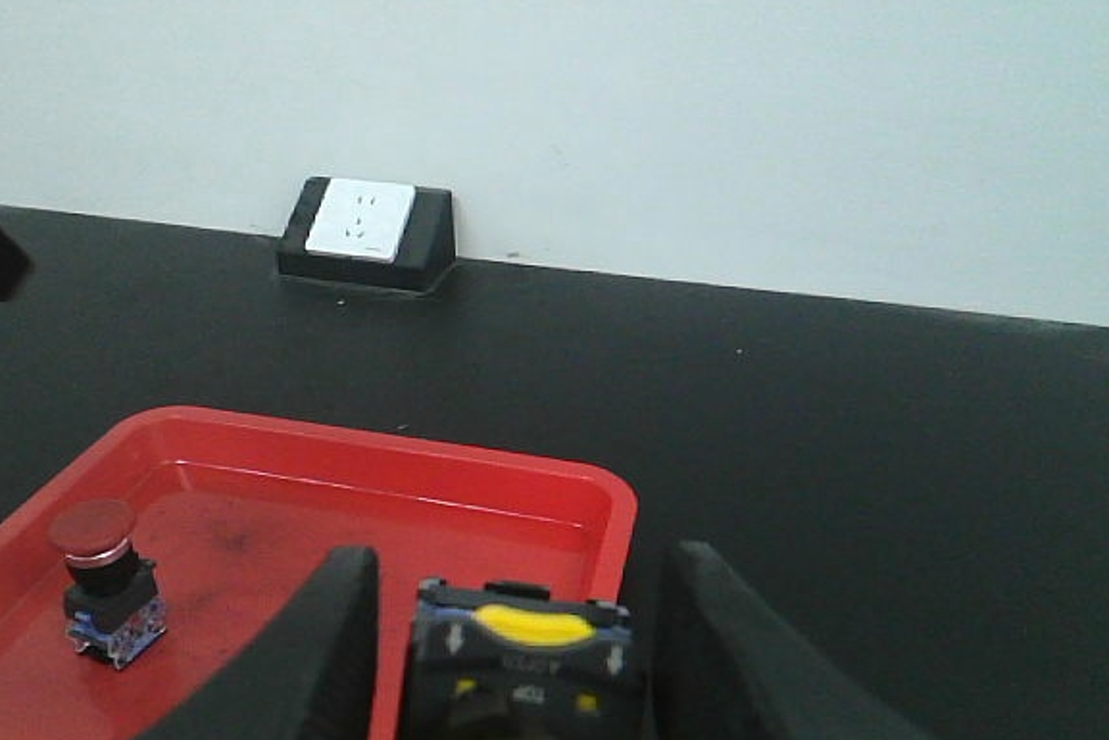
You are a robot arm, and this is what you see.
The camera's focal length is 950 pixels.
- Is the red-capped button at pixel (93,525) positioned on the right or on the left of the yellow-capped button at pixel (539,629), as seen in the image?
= left
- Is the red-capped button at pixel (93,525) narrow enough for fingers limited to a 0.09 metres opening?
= yes
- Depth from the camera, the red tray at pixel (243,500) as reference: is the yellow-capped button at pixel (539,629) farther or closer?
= closer
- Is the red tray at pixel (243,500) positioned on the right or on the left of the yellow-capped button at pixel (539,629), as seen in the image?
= left
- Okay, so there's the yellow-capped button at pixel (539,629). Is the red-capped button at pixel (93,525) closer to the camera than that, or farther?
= farther
